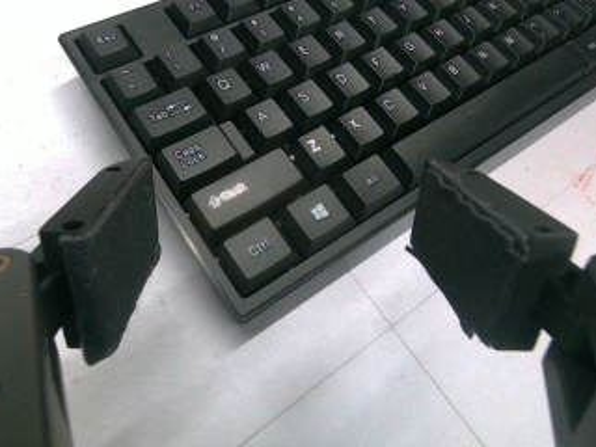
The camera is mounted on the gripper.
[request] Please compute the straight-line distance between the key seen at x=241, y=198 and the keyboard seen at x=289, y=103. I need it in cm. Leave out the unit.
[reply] 4.5
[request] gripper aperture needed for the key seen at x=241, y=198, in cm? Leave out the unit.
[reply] 1.7
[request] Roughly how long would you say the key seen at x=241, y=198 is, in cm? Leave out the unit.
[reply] 3.9
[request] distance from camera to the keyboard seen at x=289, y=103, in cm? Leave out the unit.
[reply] 14.9
